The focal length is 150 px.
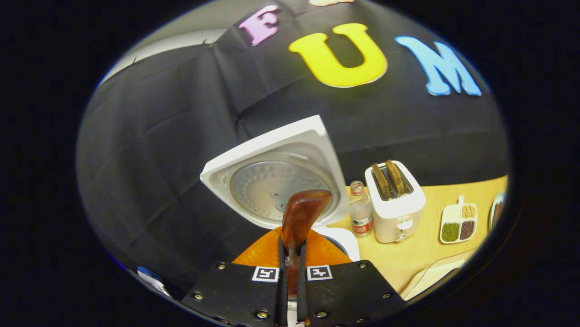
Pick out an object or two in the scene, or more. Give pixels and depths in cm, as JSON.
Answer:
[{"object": "small bottle", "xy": [360, 215], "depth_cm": 29.4}, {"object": "white toaster", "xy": [394, 202], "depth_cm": 23.4}, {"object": "spoon", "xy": [301, 215], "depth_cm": 9.2}, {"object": "lid", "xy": [272, 181], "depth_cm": 19.5}]

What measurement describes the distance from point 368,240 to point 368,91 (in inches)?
20.49

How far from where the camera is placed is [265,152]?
0.159 metres

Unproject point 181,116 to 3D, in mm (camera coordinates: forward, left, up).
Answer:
(598, 630, 318)

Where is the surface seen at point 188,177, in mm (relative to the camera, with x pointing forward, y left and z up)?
(702, 616, -72)

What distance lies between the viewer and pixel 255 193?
0.708ft

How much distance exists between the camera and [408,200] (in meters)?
0.214

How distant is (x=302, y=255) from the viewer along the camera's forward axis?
8.4 cm

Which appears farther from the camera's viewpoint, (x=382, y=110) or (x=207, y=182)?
(x=382, y=110)

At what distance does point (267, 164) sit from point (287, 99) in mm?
477

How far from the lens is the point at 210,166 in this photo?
19.1 cm

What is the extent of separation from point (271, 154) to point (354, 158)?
459 mm

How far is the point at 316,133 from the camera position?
5.35 inches

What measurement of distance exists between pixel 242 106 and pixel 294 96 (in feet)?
1.011

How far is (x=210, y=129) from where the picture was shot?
697 mm

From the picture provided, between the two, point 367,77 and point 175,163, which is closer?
point 367,77

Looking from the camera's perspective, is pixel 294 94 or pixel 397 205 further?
pixel 294 94

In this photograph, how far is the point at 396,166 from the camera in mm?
334
